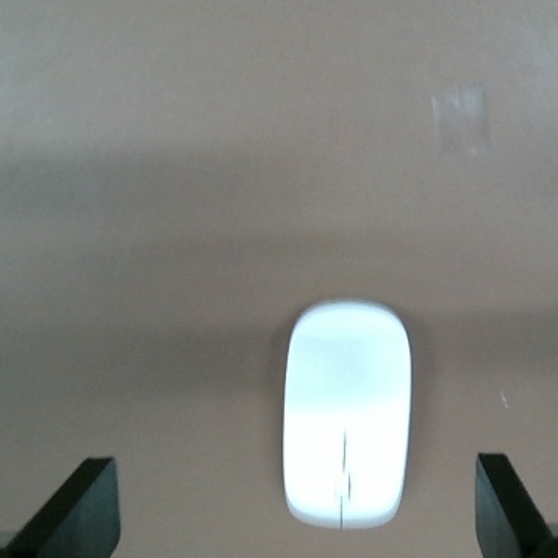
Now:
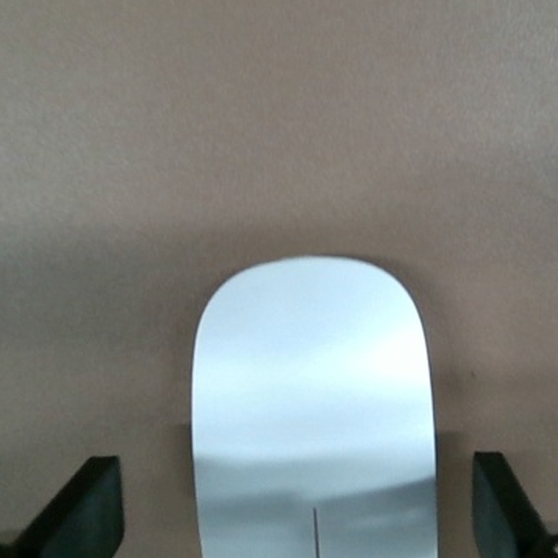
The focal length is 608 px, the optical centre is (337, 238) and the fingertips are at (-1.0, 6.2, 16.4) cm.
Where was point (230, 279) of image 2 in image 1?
[306, 311]
